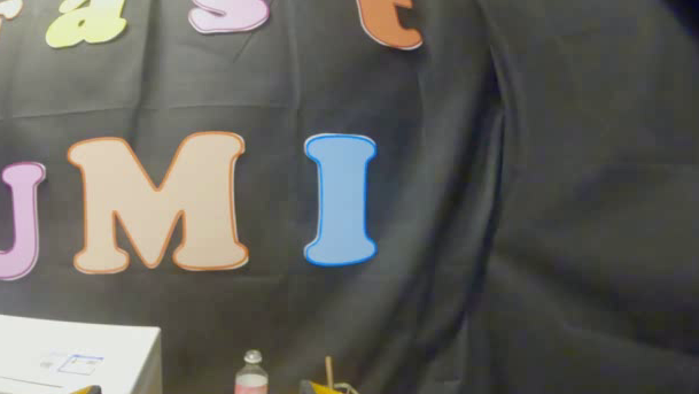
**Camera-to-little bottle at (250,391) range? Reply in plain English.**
The depth of the little bottle at (250,391) is 56.3 cm.

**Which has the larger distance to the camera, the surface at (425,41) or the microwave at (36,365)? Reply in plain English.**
For the surface at (425,41) versus the microwave at (36,365), the deeper object is the surface at (425,41).

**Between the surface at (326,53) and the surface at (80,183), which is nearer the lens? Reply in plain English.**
In the depth comparison of the surface at (80,183) and the surface at (326,53), the closer one is the surface at (80,183).

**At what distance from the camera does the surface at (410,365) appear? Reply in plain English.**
The range from the camera to the surface at (410,365) is 84.3 cm.

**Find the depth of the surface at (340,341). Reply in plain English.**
The distance between the lens and the surface at (340,341) is 77.2 cm.

